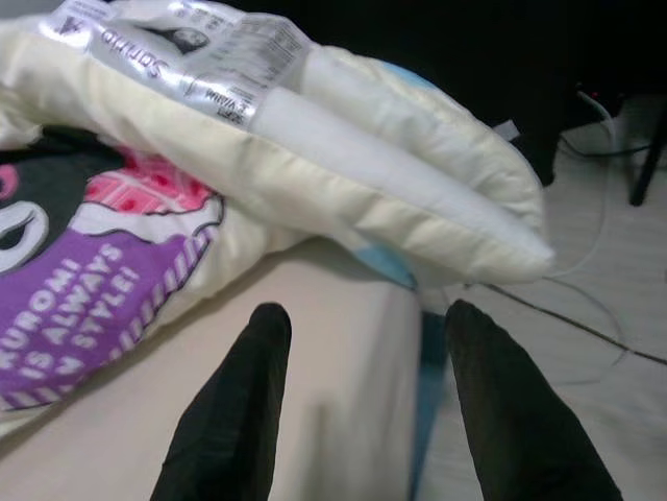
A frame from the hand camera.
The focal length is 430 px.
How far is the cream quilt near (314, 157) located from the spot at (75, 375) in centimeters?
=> ~17.5 centimeters
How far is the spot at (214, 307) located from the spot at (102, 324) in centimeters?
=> ~6.5 centimeters
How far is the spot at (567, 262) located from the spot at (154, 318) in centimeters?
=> ~78.5 centimeters
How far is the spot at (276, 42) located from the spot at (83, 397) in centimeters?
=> ~23.7 centimeters
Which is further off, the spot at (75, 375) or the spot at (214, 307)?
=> The spot at (214, 307)
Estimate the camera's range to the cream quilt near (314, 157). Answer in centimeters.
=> ~23.4 centimeters
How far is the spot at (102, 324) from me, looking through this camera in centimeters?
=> ~22.9 centimeters
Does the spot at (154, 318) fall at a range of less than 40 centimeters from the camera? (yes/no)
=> Yes
